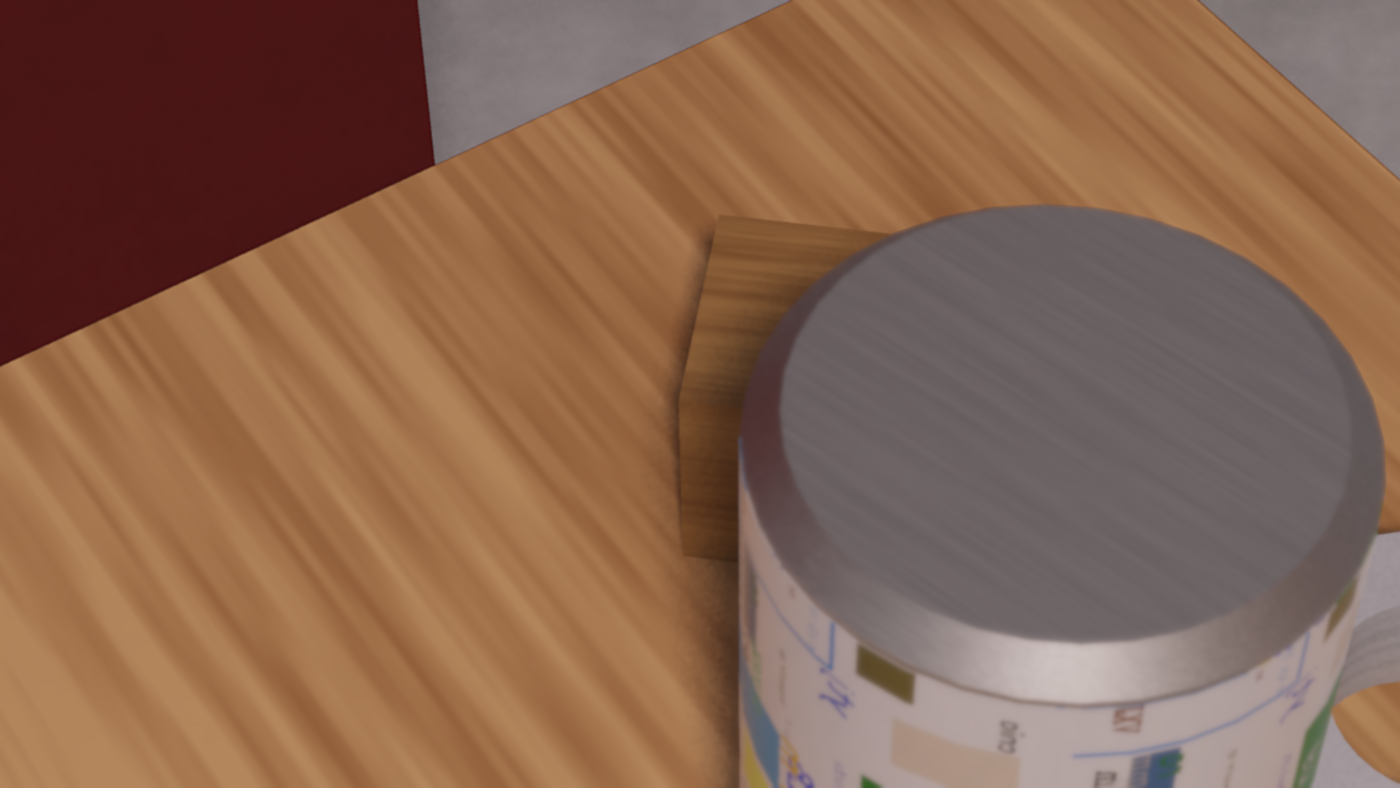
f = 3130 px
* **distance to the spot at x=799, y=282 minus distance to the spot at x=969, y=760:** 13.6 centimeters
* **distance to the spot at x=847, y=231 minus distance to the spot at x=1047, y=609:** 15.0 centimeters
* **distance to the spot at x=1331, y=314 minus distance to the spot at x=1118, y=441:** 17.3 centimeters
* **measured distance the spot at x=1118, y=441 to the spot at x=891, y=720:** 3.6 centimeters
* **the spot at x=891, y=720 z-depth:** 31.2 centimeters
